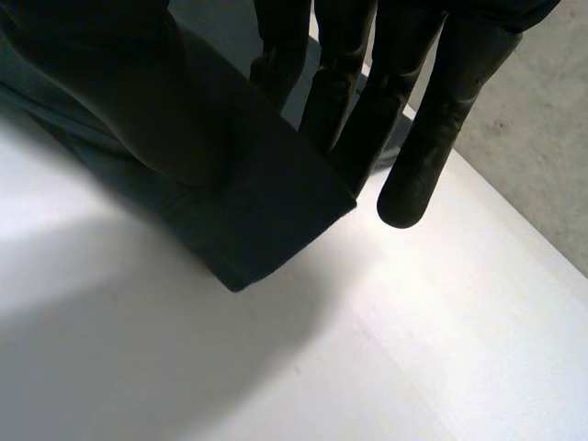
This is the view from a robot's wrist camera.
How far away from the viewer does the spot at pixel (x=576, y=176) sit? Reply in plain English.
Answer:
55.1 centimeters, roughly.
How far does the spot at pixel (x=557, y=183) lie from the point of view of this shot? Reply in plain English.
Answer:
Somewhere near 56.7 centimeters.
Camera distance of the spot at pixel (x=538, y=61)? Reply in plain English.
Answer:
Maybe 55.4 centimeters.
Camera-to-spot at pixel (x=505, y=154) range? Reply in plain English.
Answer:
Looks like 60.2 centimeters.
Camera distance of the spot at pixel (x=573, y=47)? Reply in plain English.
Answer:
Close to 52.8 centimeters.
